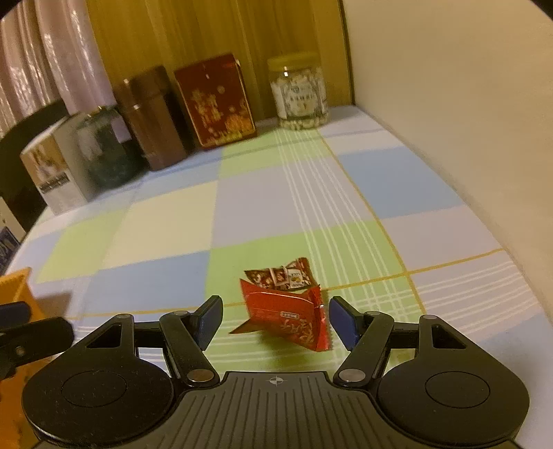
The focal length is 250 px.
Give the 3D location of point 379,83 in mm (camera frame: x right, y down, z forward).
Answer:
(186, -273, 367)

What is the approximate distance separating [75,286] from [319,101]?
1.610ft

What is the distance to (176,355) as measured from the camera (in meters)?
0.07

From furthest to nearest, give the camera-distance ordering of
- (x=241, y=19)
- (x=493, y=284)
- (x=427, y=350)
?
(x=241, y=19) > (x=493, y=284) > (x=427, y=350)

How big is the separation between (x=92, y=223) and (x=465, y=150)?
0.57 m

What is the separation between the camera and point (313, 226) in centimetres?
26.2

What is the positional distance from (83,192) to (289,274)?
49.3cm

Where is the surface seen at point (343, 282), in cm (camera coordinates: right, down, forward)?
(5.8, 3.6, 20.7)

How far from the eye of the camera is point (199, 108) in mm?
401

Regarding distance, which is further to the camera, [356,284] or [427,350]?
[356,284]

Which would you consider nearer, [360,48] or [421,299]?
[421,299]

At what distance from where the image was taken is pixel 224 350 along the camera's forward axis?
0.602 ft

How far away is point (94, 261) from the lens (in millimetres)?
306

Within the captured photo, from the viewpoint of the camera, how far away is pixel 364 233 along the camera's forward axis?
239 millimetres

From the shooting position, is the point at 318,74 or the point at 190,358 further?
the point at 318,74

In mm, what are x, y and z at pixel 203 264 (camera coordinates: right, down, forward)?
(-71, 27, 255)

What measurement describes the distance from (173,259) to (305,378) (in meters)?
0.24

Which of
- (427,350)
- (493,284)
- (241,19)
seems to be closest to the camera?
(427,350)

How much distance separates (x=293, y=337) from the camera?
0.17 m

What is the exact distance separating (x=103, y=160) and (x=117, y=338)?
483mm

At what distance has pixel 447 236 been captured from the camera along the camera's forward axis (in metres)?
0.21

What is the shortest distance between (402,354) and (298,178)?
0.25 meters

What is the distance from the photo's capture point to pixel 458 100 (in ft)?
0.65
